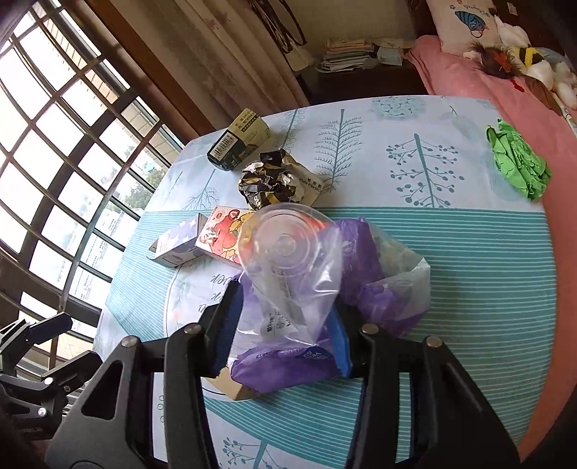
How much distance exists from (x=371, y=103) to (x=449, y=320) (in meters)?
0.298

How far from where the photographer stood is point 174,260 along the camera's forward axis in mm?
263

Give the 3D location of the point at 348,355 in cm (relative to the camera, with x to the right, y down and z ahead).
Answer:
(2.4, 4.6, 6.7)

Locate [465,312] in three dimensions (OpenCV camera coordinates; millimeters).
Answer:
(132, 63, 111)

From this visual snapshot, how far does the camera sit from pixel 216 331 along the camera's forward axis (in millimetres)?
77

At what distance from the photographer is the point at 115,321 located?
0.293 m

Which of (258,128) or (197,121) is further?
(197,121)

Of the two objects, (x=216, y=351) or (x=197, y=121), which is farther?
(x=197, y=121)

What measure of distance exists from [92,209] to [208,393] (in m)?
0.662

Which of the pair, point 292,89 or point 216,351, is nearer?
point 216,351

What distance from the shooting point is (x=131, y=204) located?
2.089 feet

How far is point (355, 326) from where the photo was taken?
79 millimetres

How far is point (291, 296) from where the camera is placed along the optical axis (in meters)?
0.101

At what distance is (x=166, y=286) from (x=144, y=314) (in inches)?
2.51

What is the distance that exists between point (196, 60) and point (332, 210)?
79.1 centimetres

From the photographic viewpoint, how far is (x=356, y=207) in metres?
0.202

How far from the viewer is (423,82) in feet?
1.915

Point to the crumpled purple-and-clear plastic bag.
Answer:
(359,255)
